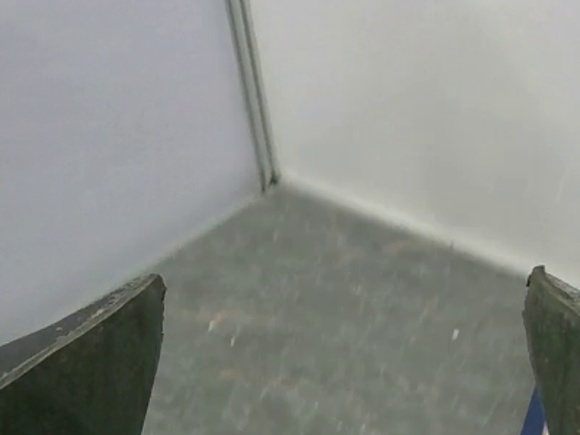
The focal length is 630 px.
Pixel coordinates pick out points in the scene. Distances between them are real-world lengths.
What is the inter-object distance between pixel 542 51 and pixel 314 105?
420 millimetres

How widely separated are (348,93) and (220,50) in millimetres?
240

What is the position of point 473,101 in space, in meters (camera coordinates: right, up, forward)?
(0.246, 0.156, 0.819)

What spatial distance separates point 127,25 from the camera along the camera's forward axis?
93.9 centimetres

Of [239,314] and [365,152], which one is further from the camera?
[365,152]

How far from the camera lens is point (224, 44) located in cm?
107.0

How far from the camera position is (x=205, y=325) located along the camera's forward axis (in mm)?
867

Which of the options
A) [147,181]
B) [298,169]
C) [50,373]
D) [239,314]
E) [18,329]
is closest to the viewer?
[50,373]

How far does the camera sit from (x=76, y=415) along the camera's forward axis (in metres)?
0.104

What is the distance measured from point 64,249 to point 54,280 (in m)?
0.048

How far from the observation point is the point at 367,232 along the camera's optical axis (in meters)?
0.986

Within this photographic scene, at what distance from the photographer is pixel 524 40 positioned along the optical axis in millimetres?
727

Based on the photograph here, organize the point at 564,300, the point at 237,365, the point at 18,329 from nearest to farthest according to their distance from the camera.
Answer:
the point at 564,300 → the point at 237,365 → the point at 18,329

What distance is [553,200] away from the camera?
795 mm

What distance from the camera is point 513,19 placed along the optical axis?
72.6 centimetres

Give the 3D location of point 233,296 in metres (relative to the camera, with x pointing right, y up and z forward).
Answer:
(-0.078, -0.112, 0.910)

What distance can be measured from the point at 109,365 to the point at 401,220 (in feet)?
2.979

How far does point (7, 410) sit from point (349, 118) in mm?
950

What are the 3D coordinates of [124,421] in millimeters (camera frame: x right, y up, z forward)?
(-32, -39, 125)

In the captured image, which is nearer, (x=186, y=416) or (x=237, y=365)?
(x=186, y=416)

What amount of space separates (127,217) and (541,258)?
0.640 meters

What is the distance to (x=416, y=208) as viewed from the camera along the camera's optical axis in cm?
98.8

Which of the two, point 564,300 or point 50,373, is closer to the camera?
point 50,373
